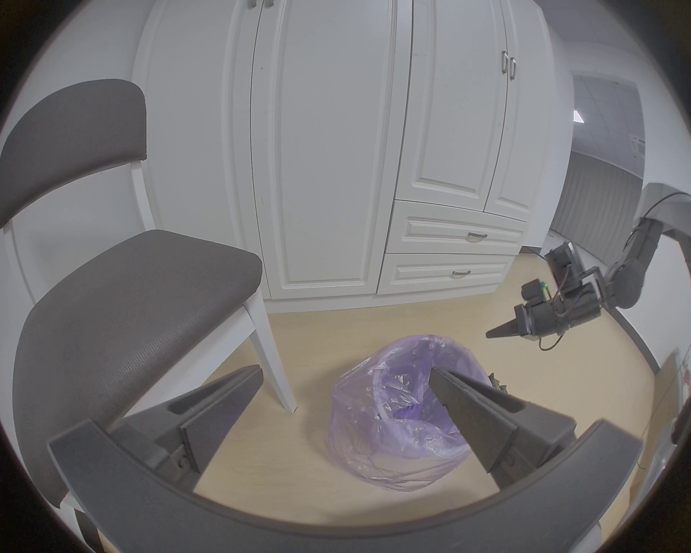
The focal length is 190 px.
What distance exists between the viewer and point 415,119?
40.0 centimetres

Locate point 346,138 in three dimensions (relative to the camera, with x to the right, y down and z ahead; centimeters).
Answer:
(0.3, -35.7, 41.1)

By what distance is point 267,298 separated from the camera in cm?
65.3

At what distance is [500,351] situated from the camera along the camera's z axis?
1.935ft

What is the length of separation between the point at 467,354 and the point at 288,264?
1.796 feet

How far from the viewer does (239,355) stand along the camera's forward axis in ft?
1.774

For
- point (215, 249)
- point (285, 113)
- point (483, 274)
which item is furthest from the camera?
point (483, 274)

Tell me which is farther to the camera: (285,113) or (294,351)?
(294,351)

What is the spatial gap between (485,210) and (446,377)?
0.792 meters

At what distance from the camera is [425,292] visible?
2.621 feet

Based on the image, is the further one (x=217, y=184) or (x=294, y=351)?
(x=294, y=351)

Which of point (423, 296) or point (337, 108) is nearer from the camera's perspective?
point (337, 108)

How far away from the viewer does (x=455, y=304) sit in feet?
2.736

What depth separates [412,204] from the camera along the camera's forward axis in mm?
543

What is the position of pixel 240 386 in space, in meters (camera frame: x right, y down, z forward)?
(-0.048, 0.050, 0.071)

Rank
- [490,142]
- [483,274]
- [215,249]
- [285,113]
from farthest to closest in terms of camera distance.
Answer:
[483,274] → [490,142] → [285,113] → [215,249]

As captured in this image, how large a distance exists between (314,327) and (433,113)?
0.800 metres

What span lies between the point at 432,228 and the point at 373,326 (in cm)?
42.1

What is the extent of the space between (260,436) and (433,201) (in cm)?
83.8

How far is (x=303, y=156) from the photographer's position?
1.380 feet

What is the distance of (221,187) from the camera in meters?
0.416

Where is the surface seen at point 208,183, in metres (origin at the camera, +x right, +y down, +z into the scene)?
(-0.369, -0.254, 0.400)

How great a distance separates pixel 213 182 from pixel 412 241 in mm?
638
